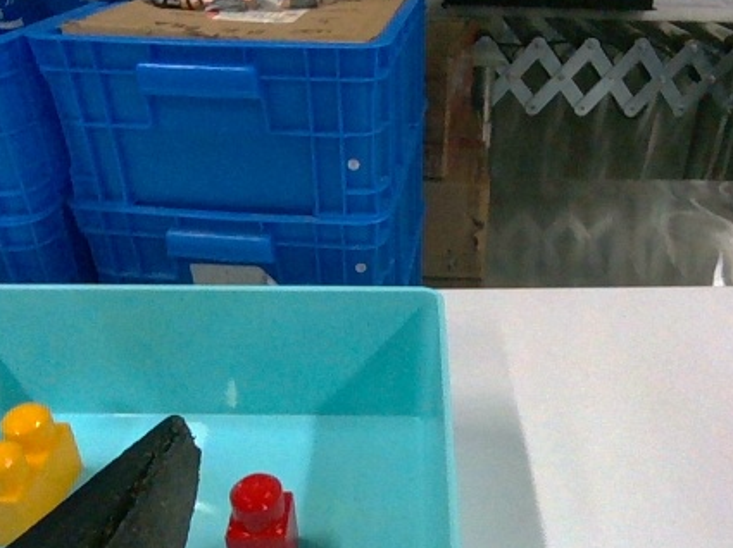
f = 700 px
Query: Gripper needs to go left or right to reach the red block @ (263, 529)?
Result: Left
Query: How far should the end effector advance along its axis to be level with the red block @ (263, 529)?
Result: ~16.1 centimetres
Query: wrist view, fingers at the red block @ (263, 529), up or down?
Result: Down
